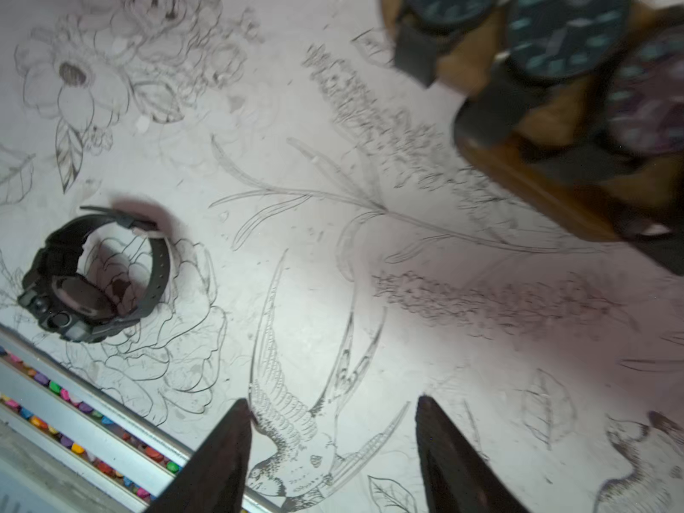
Query: camera distance: the spot at pixel (417, 349) less than the spot at pixel (486, 79)? Reply YES or NO.
Result: NO
Query: Would you say the table at (374, 338) lies more than 9 cm from where the camera is? Reply YES or NO.
Result: YES
Query: Measure the straight-line distance from the watch at (77, 297) to the table at (374, 338). I need it in cm. Digits only.
Result: 19.6
Query: Now find how far the spot at pixel (486, 79) is from the spot at pixel (410, 374). I need it in cm. Digits only.
Result: 16.7
Query: Please report the distance between the lens and the watch at (77, 297). I need it in cm. Digits only.
Result: 18.0
Query: Quick one: depth of the spot at pixel (369, 314)? I need it in cm. Digits only.
Result: 20.3
Query: How much distance separates the camera from the spot at pixel (532, 314)? I need it in cm. Digits only.
Result: 19.7
Query: How far from the spot at pixel (417, 349) is the spot at pixel (476, 232)? I need it in cm. Digits only.
Result: 8.4
